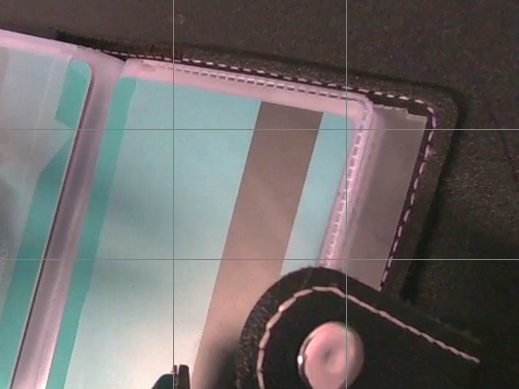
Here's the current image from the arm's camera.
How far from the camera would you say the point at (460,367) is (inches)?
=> 2.8
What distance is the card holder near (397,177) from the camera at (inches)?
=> 3.6
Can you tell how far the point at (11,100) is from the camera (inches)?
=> 4.7
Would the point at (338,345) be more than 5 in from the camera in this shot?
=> no
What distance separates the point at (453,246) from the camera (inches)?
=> 3.6
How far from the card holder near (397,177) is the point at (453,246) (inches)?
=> 0.6
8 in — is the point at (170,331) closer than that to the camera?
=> yes
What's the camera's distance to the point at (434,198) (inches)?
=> 3.7
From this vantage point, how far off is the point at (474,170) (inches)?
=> 3.7
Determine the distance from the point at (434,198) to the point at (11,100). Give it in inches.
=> 4.0
